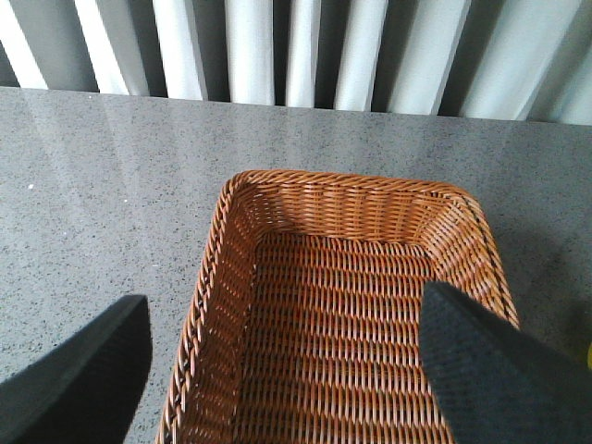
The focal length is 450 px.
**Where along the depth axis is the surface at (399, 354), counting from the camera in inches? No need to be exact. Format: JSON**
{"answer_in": 15}

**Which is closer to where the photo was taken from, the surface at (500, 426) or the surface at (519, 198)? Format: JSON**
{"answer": "surface at (500, 426)"}

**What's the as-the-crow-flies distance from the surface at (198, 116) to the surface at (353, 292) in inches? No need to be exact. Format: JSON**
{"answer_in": 13}

